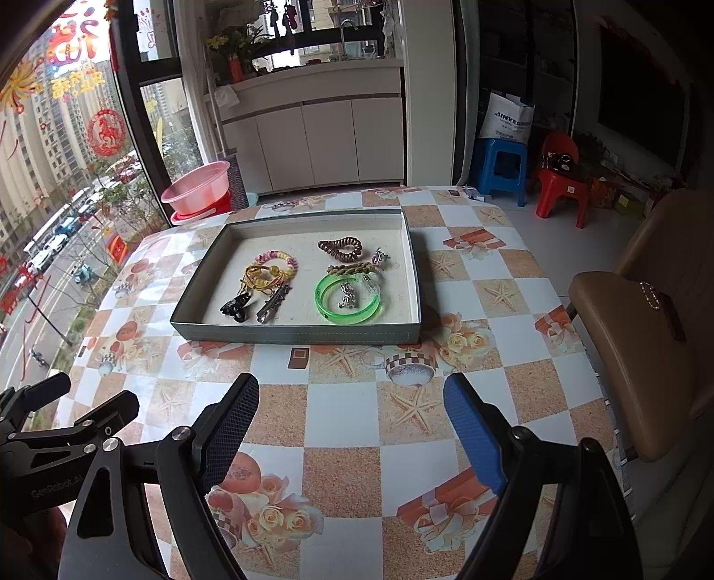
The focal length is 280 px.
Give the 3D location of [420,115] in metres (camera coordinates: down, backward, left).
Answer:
(-1.010, -1.174, -0.375)

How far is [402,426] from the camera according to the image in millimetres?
222

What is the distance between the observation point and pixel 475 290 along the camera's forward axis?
0.316 m

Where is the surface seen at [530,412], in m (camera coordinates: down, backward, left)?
(0.104, -0.207, -0.174)

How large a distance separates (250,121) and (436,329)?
5.409 feet

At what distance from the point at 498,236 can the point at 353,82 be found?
134.8cm

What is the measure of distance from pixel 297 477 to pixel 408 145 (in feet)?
5.254

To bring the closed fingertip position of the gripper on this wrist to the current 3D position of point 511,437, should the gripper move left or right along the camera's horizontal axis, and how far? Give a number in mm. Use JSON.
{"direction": "right", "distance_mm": 51}

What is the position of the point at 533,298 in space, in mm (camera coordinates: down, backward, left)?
(-8, -297, -237)

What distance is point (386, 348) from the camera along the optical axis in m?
0.277

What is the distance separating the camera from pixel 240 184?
146.4cm

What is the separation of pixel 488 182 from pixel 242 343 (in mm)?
1715

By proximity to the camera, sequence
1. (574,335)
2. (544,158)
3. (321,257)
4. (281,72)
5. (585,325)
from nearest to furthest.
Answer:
(574,335) → (321,257) → (585,325) → (281,72) → (544,158)

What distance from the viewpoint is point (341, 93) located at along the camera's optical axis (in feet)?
3.884

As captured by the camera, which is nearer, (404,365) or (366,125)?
(404,365)

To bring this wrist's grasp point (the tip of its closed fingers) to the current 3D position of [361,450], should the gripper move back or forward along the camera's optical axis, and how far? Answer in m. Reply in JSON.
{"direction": "forward", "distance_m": 0.082}

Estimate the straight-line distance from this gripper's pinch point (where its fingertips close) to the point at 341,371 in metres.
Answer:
0.139

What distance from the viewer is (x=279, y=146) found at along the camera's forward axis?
144.2 centimetres

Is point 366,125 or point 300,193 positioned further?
point 300,193

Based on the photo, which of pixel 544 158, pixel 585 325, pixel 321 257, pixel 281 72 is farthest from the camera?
pixel 544 158

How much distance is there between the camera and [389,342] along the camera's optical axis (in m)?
0.274

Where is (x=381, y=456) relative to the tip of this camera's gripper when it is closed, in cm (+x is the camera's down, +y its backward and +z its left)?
(9.2, -7.7, -2.6)

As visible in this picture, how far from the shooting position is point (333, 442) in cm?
21.8

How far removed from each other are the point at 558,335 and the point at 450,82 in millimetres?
1422

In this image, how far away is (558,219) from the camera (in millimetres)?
1369

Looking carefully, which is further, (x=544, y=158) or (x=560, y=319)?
(x=544, y=158)

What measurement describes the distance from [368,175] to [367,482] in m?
1.713
